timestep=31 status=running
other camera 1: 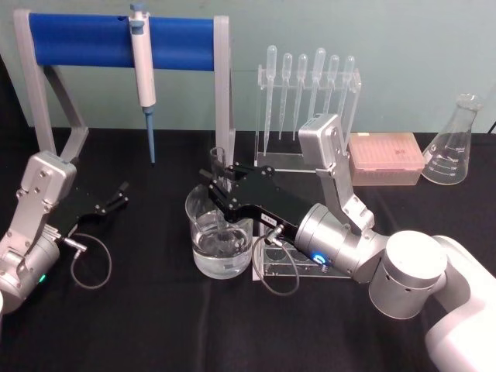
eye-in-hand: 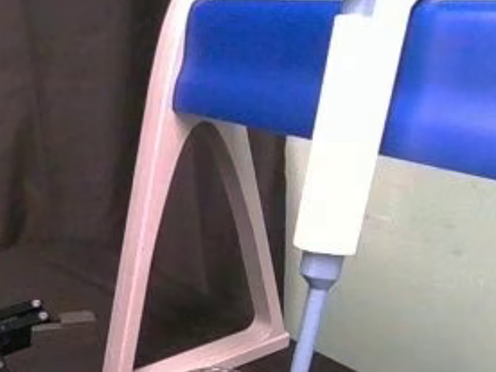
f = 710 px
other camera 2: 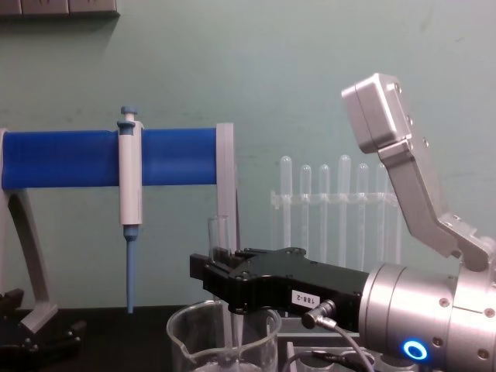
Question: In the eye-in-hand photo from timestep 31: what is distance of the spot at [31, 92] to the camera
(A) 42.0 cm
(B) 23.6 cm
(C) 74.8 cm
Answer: (C)

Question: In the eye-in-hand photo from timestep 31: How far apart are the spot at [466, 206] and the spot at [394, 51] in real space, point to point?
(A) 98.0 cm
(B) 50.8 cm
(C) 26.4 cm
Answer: (B)

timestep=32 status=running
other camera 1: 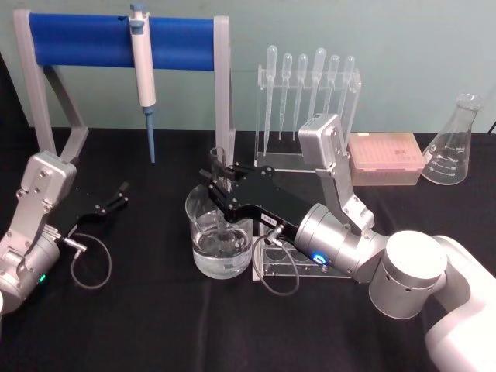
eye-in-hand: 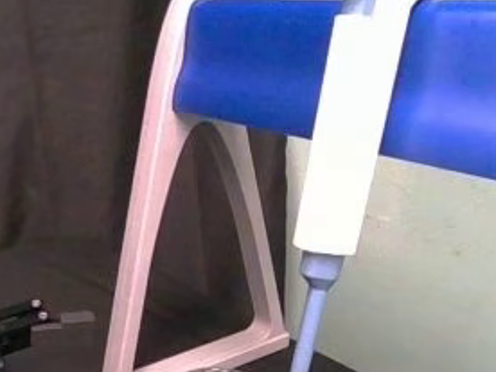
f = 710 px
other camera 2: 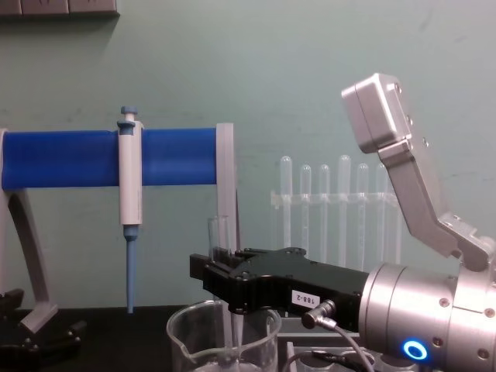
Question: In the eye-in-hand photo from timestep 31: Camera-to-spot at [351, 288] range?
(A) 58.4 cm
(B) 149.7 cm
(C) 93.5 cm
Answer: (C)

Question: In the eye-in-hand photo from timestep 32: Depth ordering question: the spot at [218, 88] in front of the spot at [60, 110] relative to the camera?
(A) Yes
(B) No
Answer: (A)

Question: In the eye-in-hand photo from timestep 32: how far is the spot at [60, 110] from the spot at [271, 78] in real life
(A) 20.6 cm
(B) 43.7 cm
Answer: (B)

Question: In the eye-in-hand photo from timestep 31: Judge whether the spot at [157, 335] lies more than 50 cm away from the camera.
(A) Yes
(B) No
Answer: (A)

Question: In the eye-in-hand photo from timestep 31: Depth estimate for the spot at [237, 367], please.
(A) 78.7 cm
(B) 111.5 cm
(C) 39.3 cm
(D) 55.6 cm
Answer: (D)

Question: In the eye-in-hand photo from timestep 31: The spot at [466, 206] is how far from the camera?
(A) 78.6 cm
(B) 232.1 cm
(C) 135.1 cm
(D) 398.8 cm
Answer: (A)

